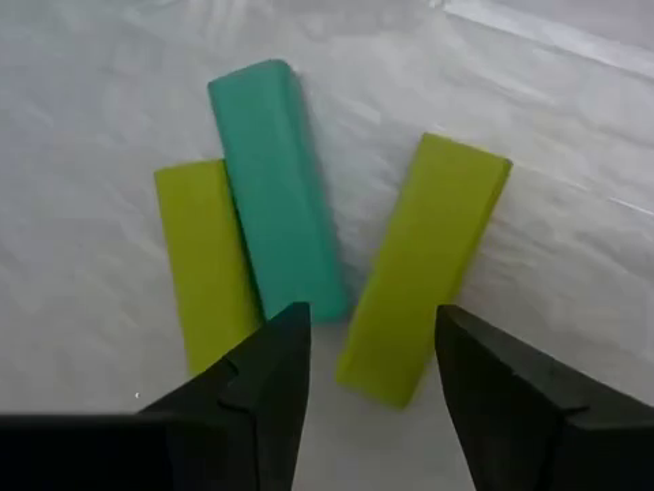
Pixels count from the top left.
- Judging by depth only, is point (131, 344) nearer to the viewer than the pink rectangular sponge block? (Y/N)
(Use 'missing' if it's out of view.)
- missing
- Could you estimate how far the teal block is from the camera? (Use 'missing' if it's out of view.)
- Maybe 133 mm.
